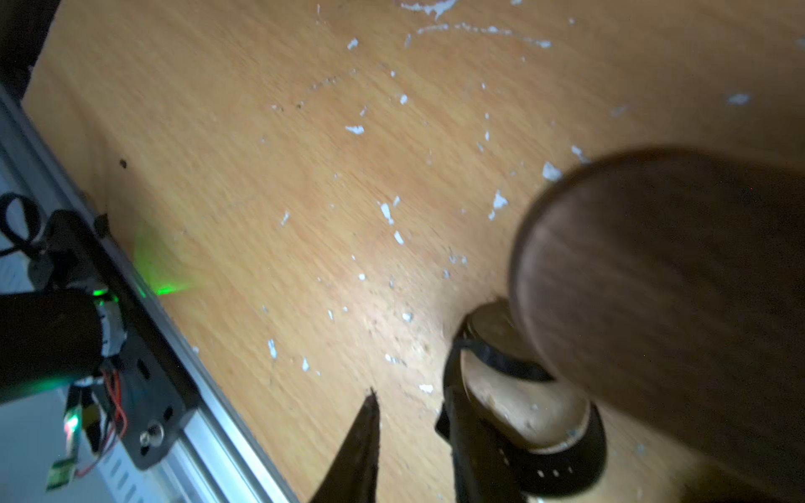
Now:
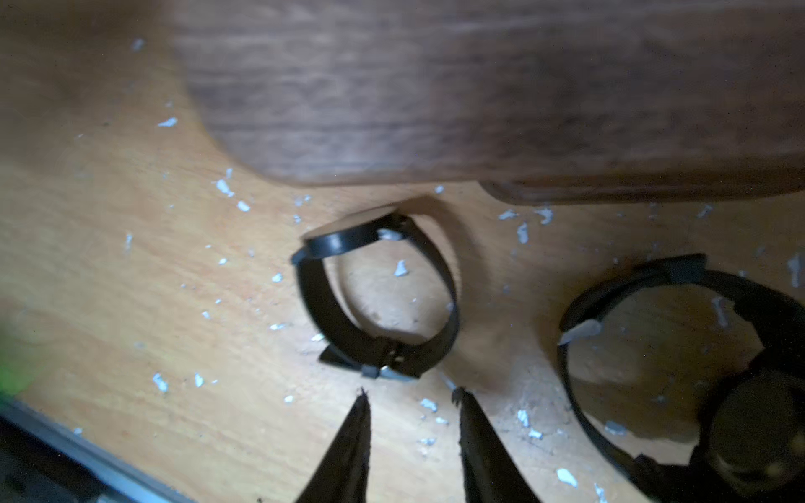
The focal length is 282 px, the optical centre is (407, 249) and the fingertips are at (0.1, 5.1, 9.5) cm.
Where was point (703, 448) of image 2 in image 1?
out of view
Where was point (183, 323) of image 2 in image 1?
[308, 311]
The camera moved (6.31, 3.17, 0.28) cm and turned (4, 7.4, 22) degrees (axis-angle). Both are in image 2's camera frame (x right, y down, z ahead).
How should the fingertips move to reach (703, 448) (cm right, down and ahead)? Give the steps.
In image 1: out of view, so can't triangulate
Estimated depth ≈ 10.5 cm
Right of the camera ≈ 11.1 cm
Down from the camera ≈ 7.0 cm
Offset = (right, down, depth) - fingertips = (11.1, 7.0, 10.5) - (0.1, 5.1, 9.5) = (11.0, 1.9, 1.0) cm
Would the fingertips close on that exact spot? no
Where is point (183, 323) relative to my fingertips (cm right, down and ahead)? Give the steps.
In image 1: (308, 311)
Lens distortion: small
With the camera's turn undone = (308, 311) rotated by (-4, -7.4, -22) degrees = (300, 378)
Parallax in x = 300 - 183 = 117 px
Pixels from centre = 300 - 407 = -107 px
Depth = (focal length × move right - pixels from centre × move ahead) / parallax = (282 × 6.31 - (-107) × 0.28) / 117 = (1779.42 - (-29.96)) / 117 = 1809.38 / 117 = 15.5 cm
Right of the camera ≈ -12.4 cm
Down from the camera ≈ 3.8 cm
Offset = (right, down, depth) - fingertips = (-12.4, 3.8, 15.5) - (0.1, 5.1, 9.5) = (-12.5, -1.3, 6.0) cm
Would the fingertips close on that exact spot? no
